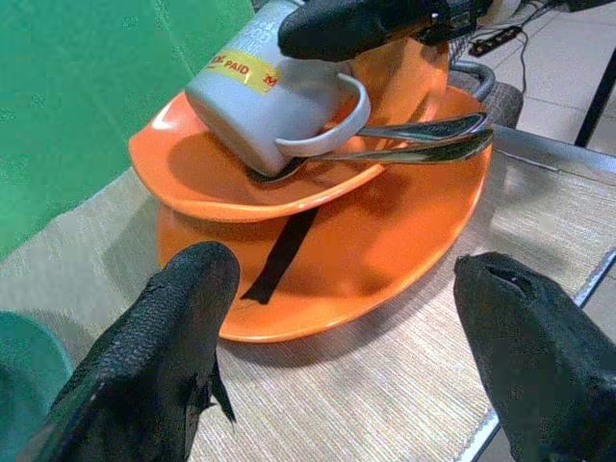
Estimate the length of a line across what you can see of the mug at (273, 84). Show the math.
Real size ≈ 8.5 cm
Opposite edges: (232, 39), (333, 149)
Size in pixels = √((333 - 232)² + (149 - 39)²) = 149 px
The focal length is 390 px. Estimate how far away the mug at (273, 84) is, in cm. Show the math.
Depth = focal length × real size / size in pixels = 390 × 8.5 / 149 = 22.2 cm
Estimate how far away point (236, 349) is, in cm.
20.5
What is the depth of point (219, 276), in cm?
9.3
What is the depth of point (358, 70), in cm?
25.5
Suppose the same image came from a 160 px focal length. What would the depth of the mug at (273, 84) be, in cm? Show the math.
Depth = focal length × real size / size in pixels = 160 × 8.5 / 149 = 9.1 cm
